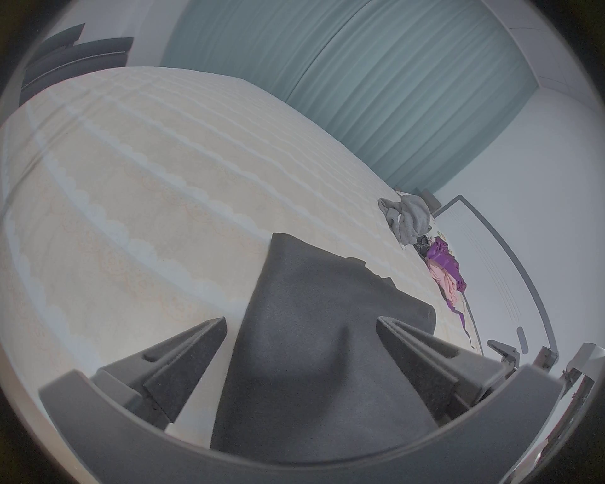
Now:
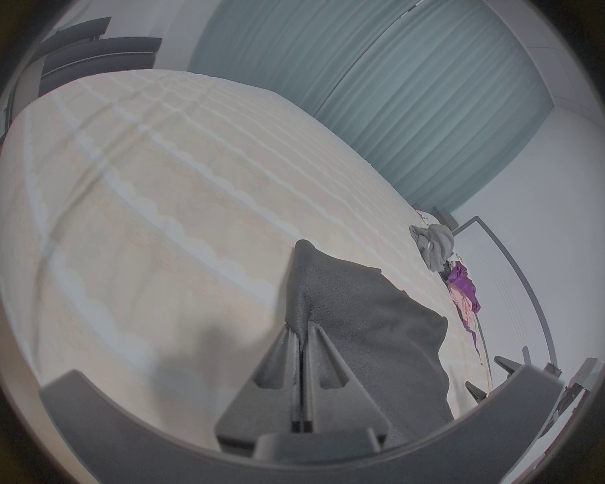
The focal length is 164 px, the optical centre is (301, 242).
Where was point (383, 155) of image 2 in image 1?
[359, 136]
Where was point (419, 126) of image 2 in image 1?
[395, 105]
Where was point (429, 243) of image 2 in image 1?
[400, 215]
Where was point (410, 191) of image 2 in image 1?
[390, 172]
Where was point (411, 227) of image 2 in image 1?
[380, 200]
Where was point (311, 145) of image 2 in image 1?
[257, 118]
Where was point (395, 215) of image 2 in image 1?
[360, 187]
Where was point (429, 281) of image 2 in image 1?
[398, 254]
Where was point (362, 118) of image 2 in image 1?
[335, 100]
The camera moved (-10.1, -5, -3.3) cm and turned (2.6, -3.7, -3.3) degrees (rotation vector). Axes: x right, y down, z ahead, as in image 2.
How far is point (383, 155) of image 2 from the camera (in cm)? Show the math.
Same point in image 1: (359, 136)
Lens distortion: too large to triangulate
Depth by eye ~ 129.0 cm
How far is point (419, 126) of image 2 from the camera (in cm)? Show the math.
Same point in image 1: (395, 105)
Lens distortion: too large to triangulate
Depth by eye ~ 102.9 cm
